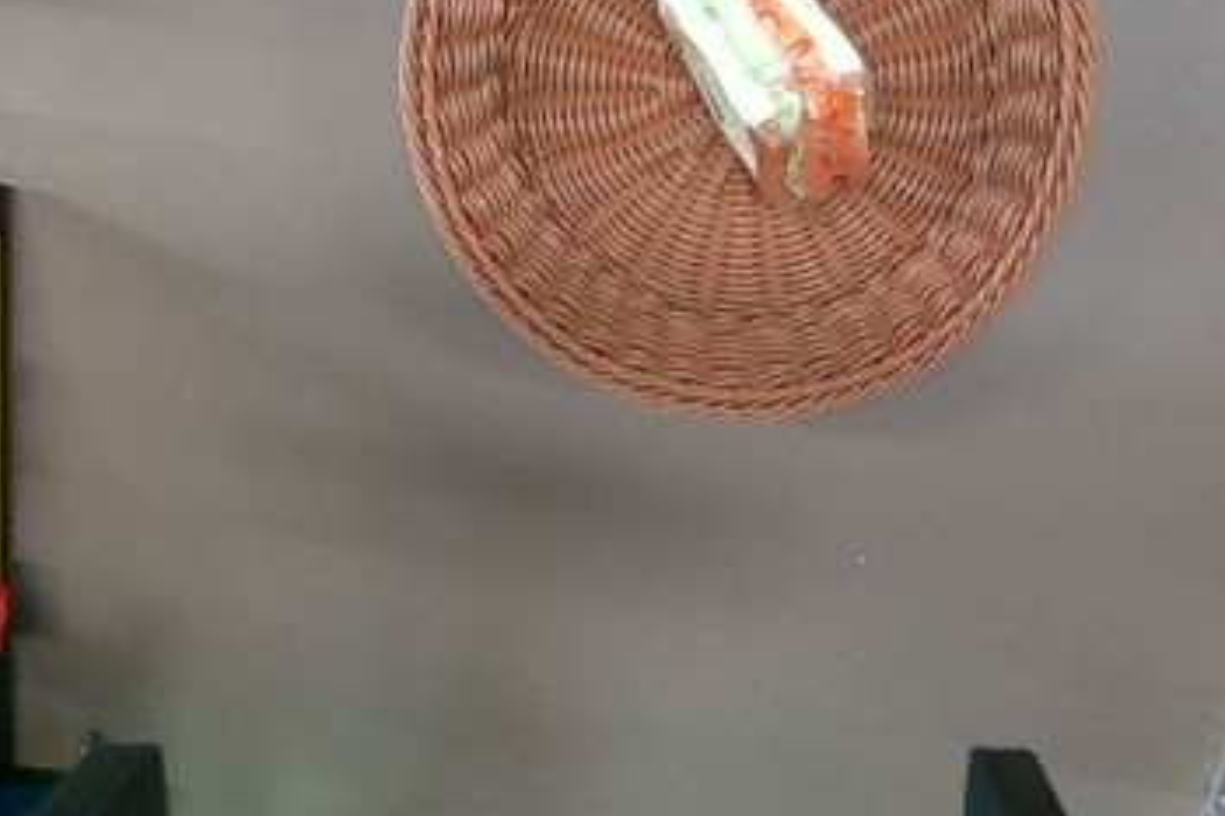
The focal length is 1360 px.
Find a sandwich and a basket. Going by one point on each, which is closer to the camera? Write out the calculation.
Sandwich: pixel (750, 33), depth ≈ 51.6 cm
Basket: pixel (565, 176), depth ≈ 63.1 cm
Compare the depths: 51.6 < 63.1
Closer to the camera: sandwich
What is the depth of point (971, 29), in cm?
59.8
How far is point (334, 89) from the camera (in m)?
0.645
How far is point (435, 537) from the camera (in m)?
0.701
